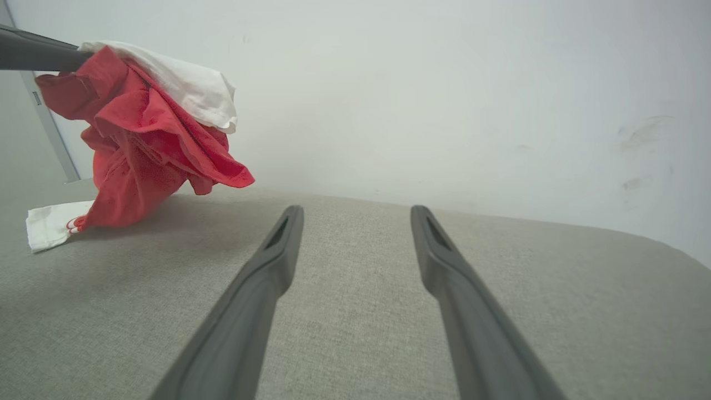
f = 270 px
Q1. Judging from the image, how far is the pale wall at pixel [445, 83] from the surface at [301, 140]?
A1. Roughly 12.3 inches

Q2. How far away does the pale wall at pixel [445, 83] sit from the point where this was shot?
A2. Roughly 19.3 inches

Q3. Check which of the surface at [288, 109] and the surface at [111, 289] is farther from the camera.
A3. The surface at [288, 109]

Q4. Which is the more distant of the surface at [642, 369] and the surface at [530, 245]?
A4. The surface at [530, 245]

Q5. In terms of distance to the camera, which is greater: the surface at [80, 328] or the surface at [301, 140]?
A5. The surface at [301, 140]

